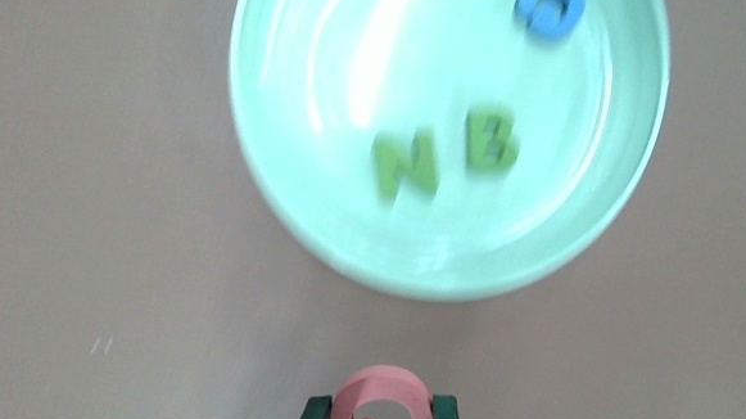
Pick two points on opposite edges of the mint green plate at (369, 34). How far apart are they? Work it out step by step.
Physical size ≈ 19.4 cm
Edges: (235, 115), (661, 115)
Size in the image = 661 - 235 = 426 px
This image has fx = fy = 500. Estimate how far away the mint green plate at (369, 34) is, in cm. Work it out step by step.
Distance = focal length · physical size / size in the image = 500 · 19.4 / 426 = 22.8 cm
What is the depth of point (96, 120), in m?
0.23
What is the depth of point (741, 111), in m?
0.26
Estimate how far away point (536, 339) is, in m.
0.28
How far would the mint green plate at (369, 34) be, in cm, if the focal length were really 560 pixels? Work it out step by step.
Distance = focal length · physical size / size in the image = 560 · 19.4 / 426 = 25.5 cm
